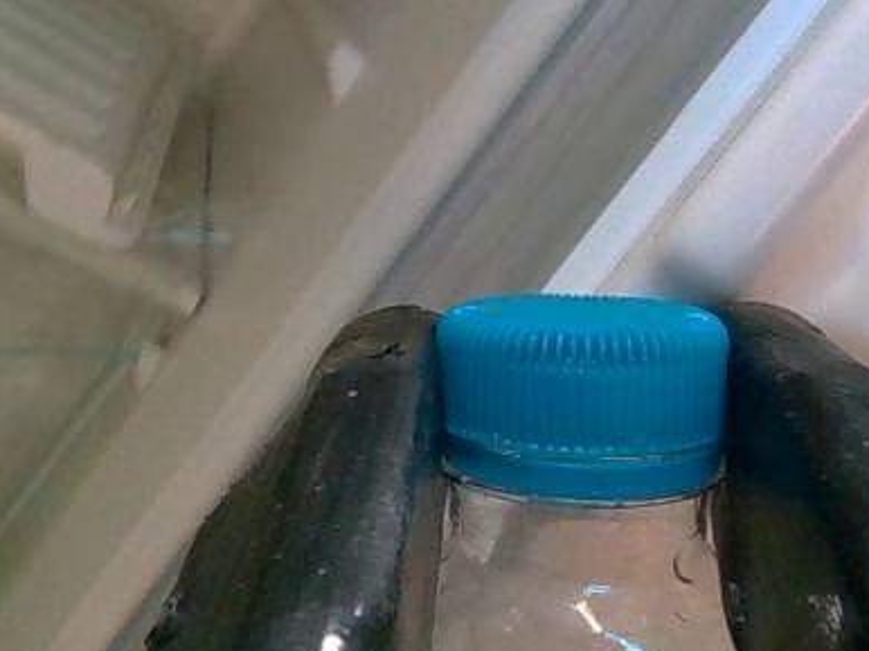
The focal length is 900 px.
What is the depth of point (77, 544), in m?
0.312
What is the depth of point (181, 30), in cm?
46.8
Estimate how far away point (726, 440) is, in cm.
8.9
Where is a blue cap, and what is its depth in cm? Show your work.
Location: (579, 399)
Edge pixels: (445, 396), (724, 403)
Size in the image = sqrt((724 - 445)^2 + (403 - 396)^2) = 279 px
True size ≈ 2.7 cm
Depth = focal length * true size / size in the image = 900 * 2.7 / 279 = 8.7 cm
